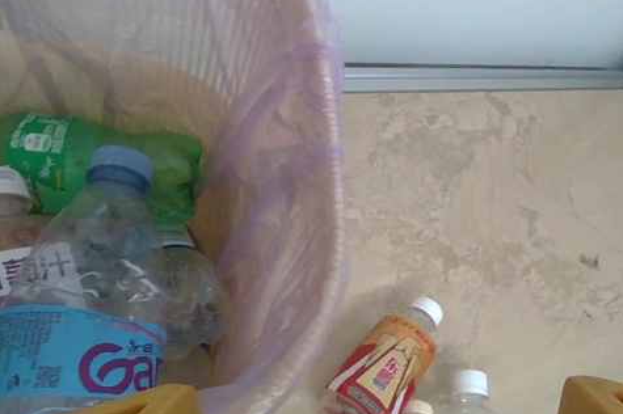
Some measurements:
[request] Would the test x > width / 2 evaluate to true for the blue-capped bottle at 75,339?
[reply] no
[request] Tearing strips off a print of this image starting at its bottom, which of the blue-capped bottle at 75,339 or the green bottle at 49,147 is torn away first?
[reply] the blue-capped bottle
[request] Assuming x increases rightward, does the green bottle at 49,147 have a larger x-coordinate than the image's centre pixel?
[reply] no
